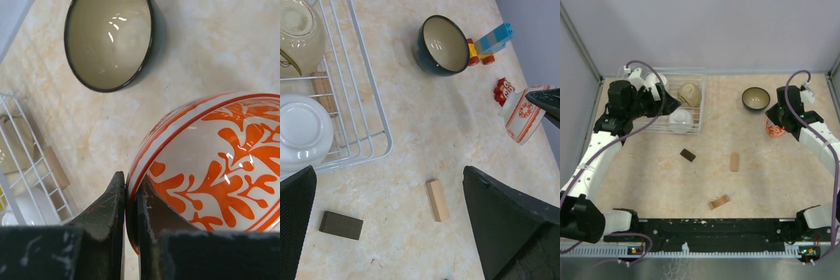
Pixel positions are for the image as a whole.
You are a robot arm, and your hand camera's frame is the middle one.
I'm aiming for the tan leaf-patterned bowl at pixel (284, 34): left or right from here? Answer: Left.
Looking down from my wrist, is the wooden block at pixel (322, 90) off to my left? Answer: yes
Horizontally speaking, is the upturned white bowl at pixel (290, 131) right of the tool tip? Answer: no
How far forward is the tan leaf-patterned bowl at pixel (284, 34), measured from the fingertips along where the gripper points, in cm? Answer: Around 21.9 cm forward.
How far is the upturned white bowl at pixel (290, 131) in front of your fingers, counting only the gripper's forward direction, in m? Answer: 0.119 m forward.
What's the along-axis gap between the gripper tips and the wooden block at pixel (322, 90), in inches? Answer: That'd be 9.3 in.
